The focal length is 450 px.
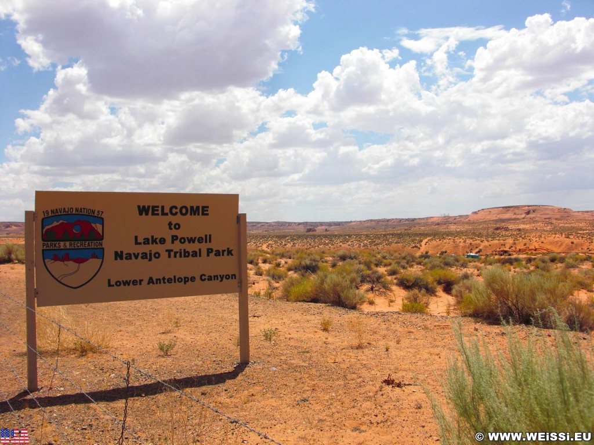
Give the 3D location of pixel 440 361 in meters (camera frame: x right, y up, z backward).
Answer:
(2.45, -2.37, -7.59)

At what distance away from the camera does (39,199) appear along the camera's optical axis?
640cm

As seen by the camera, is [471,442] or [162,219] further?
[162,219]

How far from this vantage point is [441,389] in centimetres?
621

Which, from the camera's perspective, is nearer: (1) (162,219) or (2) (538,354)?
(2) (538,354)

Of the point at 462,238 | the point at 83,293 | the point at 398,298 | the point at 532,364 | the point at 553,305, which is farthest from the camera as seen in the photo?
the point at 462,238

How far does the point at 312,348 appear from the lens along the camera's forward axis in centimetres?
857

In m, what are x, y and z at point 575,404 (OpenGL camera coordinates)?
(1.87, -1.23, -2.99)

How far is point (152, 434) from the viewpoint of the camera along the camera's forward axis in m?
4.76

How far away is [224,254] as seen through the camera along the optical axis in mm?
7547

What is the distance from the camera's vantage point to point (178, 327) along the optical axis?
10.6 metres

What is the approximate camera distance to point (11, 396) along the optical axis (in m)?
5.89

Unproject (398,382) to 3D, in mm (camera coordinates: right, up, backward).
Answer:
(1502, -2358, -6566)

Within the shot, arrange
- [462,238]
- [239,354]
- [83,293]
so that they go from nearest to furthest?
[83,293] < [239,354] < [462,238]

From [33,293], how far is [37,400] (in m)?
1.45

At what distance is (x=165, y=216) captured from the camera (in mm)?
7152

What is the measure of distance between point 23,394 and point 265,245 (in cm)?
5958

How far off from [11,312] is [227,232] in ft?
29.0

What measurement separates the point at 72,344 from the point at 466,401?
7009 mm

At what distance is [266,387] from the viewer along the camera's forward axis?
6445 millimetres

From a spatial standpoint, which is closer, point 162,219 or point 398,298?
point 162,219

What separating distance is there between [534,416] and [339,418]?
274 centimetres

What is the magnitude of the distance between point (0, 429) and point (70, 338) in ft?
11.6
